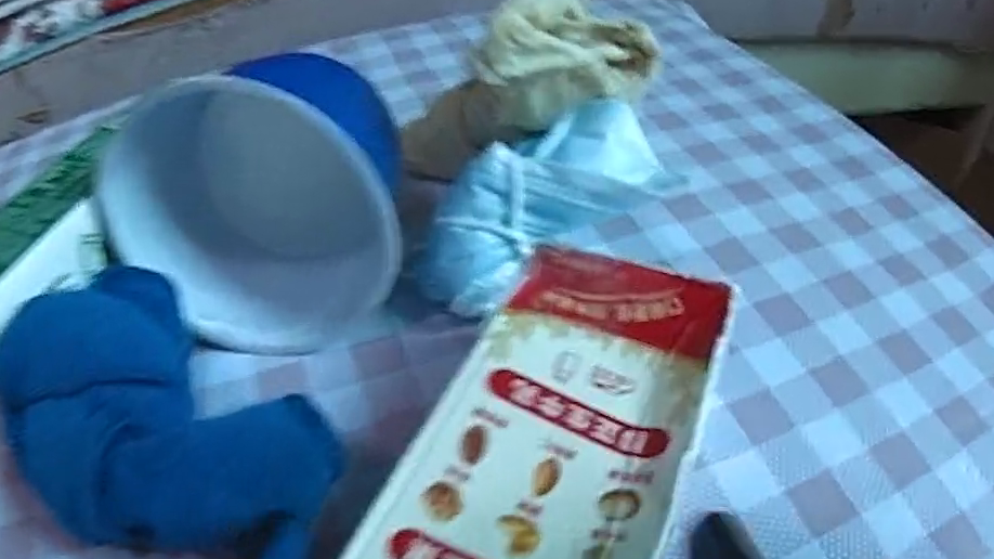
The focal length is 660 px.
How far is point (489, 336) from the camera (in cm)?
14.0
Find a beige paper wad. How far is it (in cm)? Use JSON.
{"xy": [566, 48], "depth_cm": 16.0}
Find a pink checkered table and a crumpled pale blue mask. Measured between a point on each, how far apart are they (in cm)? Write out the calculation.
Pink checkered table: at (891, 308), depth ~ 18.5 cm
Crumpled pale blue mask: at (534, 210), depth ~ 17.7 cm
Offset across the image ~ 12.0 cm
Depth offset = 18.5 - 17.7 = 0.8 cm
Straight-line distance = sqrt(offset across the image**2 + depth offset**2) = sqrt(12.0**2 + 0.8**2) = 12.0 cm
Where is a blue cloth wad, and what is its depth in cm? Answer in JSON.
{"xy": [133, 427], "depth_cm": 12.7}
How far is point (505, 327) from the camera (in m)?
0.142
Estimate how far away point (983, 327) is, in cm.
17.7
